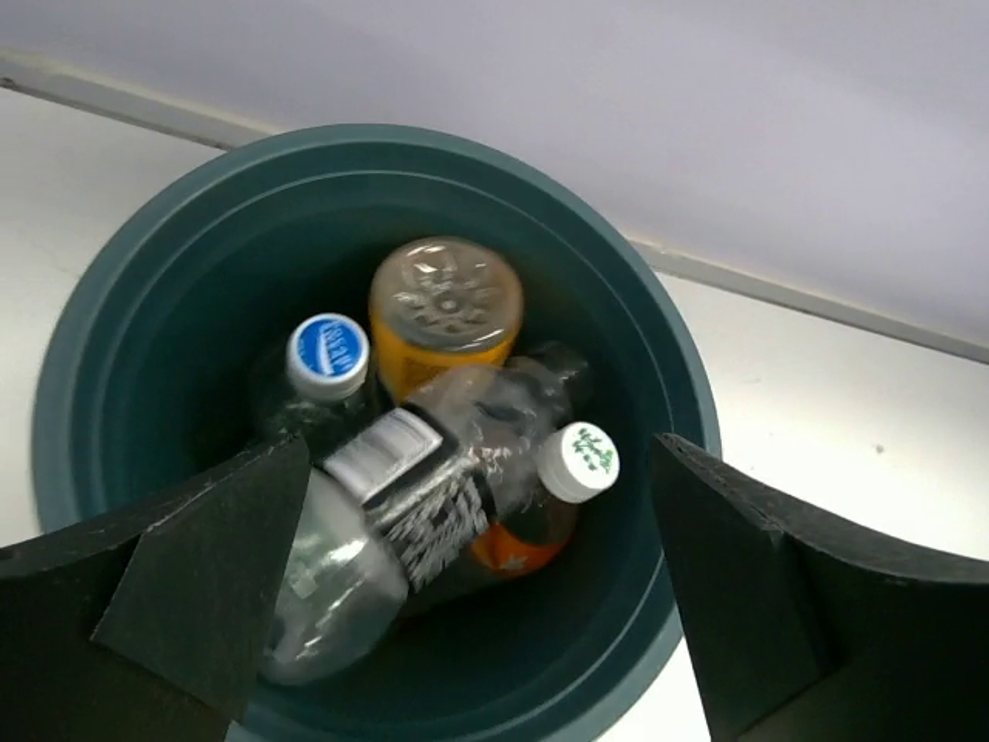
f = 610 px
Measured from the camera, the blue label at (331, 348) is 22.2 cm away.
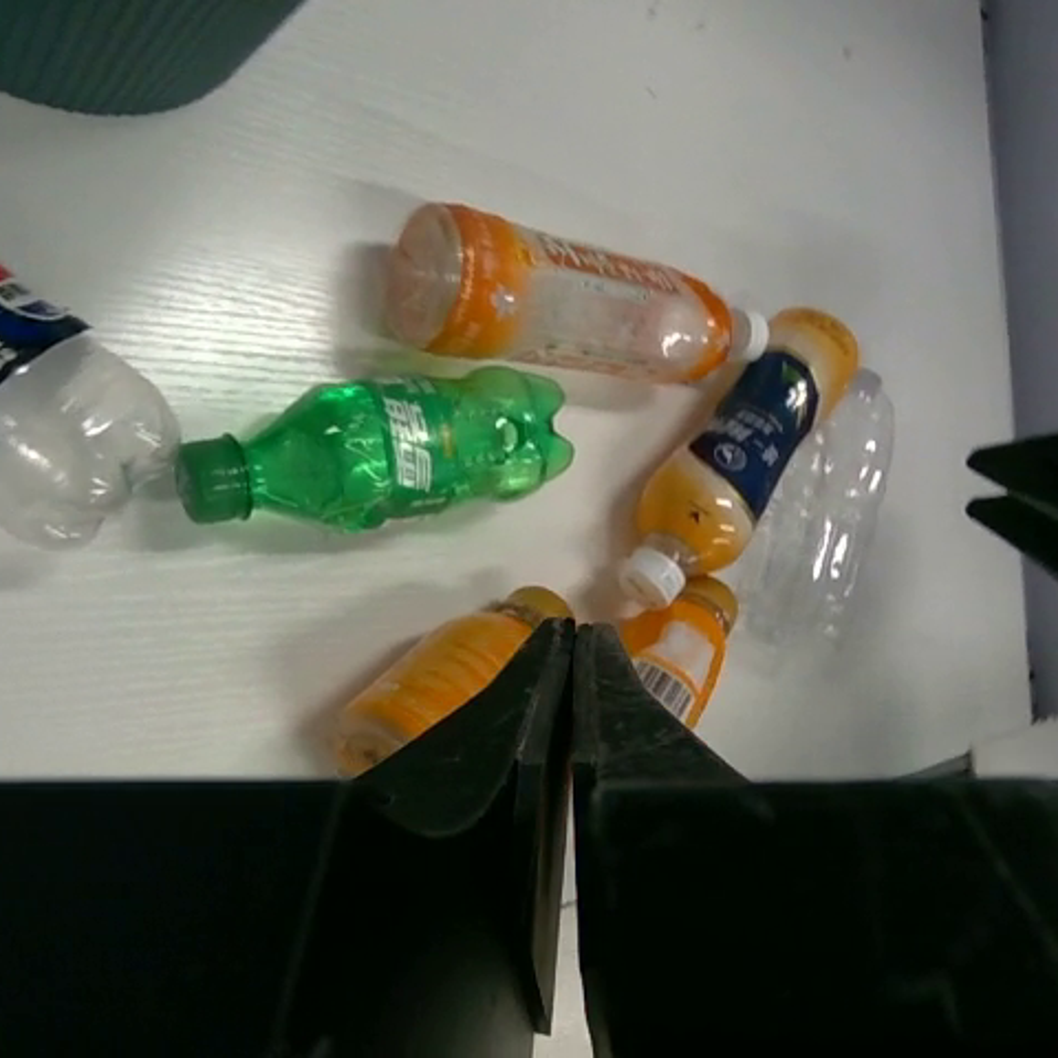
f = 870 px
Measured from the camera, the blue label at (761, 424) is 47.3 cm away.
